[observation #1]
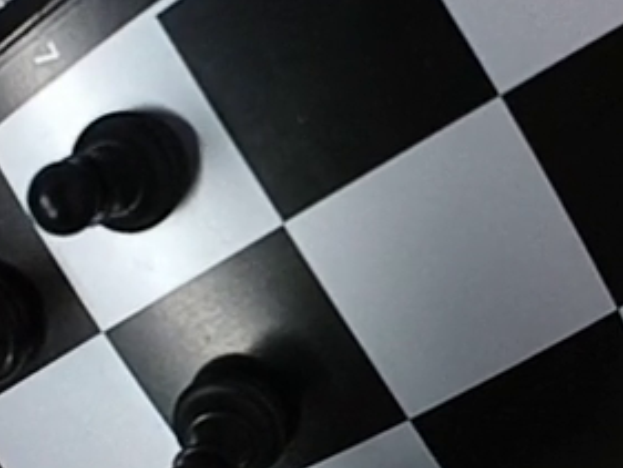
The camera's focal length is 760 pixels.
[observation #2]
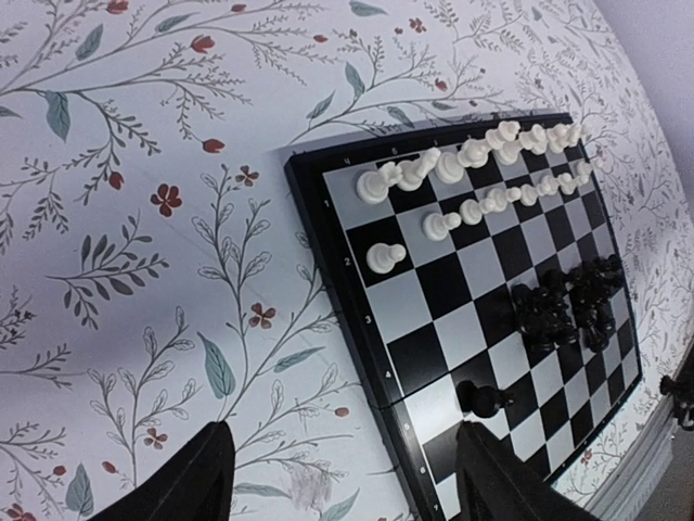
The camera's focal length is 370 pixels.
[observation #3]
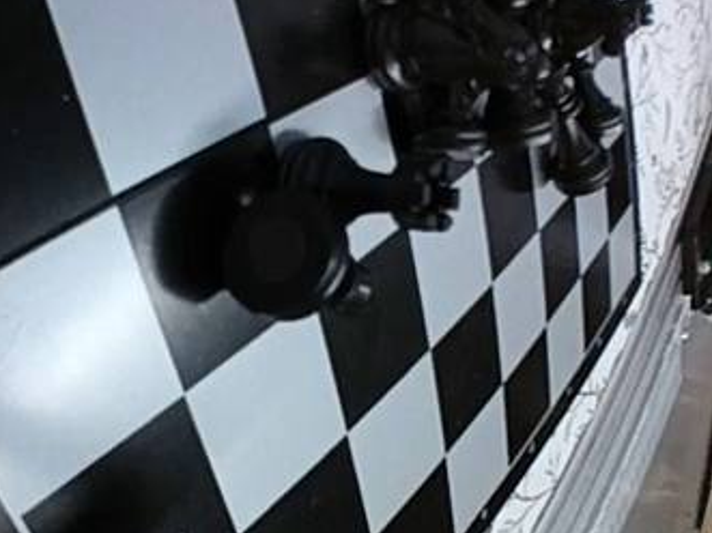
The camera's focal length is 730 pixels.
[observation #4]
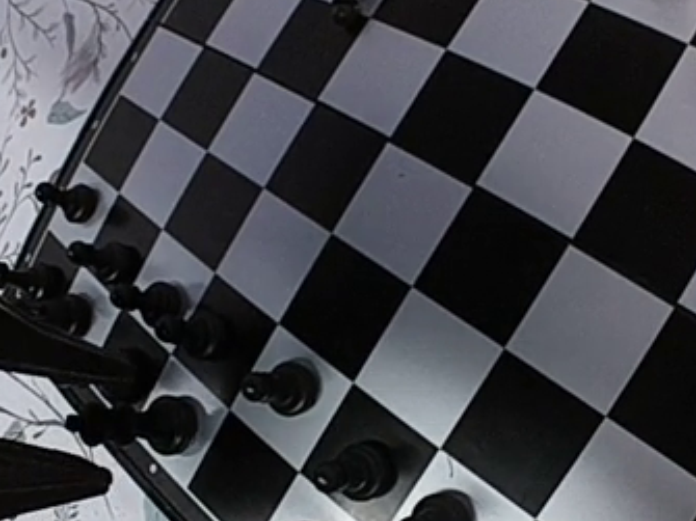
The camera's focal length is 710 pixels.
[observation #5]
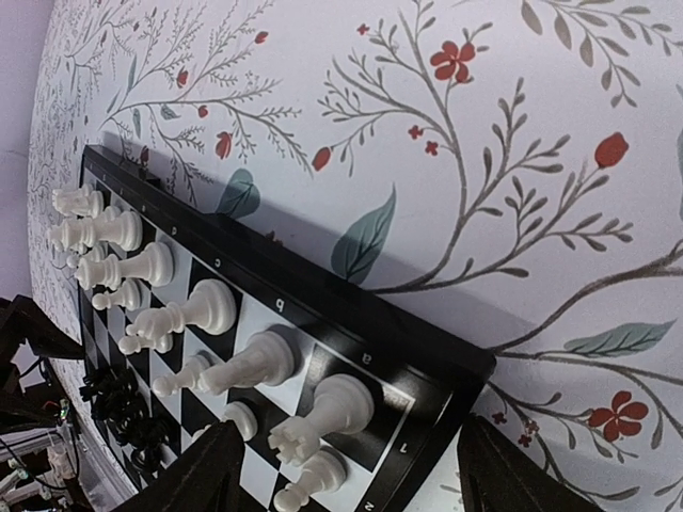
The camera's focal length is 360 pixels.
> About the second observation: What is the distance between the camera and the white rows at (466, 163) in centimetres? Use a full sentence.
The white rows at (466, 163) appear at a camera distance of 20.0 centimeters.
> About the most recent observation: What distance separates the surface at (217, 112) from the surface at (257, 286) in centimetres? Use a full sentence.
In the real scene, the surface at (217, 112) and the surface at (257, 286) are separated by 8.2 centimeters, point to point.
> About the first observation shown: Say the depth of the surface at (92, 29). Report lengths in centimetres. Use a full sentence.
The surface at (92, 29) appears at a camera distance of 9.5 centimeters.
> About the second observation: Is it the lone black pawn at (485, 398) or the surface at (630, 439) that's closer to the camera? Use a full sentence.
Of the lone black pawn at (485, 398) and the surface at (630, 439), the lower depth value goes to the lone black pawn at (485, 398).
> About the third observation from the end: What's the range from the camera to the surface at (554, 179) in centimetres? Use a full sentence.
The camera is separated from the surface at (554, 179) by 21.5 centimeters.
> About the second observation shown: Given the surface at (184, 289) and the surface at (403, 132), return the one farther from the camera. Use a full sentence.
Between the surface at (184, 289) and the surface at (403, 132), the object deeper in the scene is the surface at (403, 132).
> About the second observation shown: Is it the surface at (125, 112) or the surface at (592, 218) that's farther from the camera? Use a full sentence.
Looking at the surface at (125, 112) and the surface at (592, 218), the one further back is the surface at (592, 218).
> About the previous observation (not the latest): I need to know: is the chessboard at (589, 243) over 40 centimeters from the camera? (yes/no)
No.
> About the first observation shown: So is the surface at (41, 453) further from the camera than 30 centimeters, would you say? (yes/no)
No.
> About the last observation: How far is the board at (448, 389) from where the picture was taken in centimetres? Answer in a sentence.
The distance between the camera and the board at (448, 389) comes out to 8.0 centimeters.
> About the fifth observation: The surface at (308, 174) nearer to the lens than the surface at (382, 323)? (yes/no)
No.
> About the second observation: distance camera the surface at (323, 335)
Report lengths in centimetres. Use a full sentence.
From where the picture was taken, the surface at (323, 335) is about 19.5 centimeters away.
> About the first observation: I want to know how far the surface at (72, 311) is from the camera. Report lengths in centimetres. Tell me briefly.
The surface at (72, 311) sits 10.5 centimeters from the camera.
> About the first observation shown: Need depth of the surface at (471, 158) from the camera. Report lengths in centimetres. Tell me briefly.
The camera depth at the surface at (471, 158) is 9.0 centimeters.
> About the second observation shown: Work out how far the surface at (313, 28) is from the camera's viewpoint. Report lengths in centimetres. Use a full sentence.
Seen from the camera, the surface at (313, 28) lies at a depth of 22.4 centimeters.
